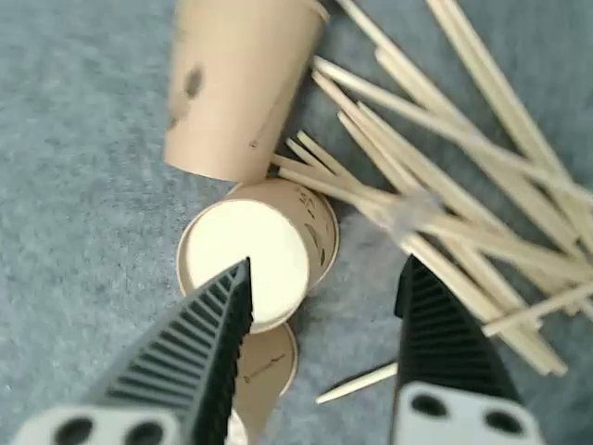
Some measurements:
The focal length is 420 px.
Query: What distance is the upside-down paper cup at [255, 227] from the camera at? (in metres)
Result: 0.178 metres.
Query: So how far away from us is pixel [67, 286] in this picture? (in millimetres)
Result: 268 millimetres.
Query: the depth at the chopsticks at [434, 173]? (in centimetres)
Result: 23.0 centimetres.
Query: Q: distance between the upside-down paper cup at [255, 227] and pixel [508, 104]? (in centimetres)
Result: 15.0 centimetres.
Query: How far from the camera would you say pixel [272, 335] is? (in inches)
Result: 9.5 inches.
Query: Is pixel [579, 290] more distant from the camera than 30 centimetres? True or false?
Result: False.
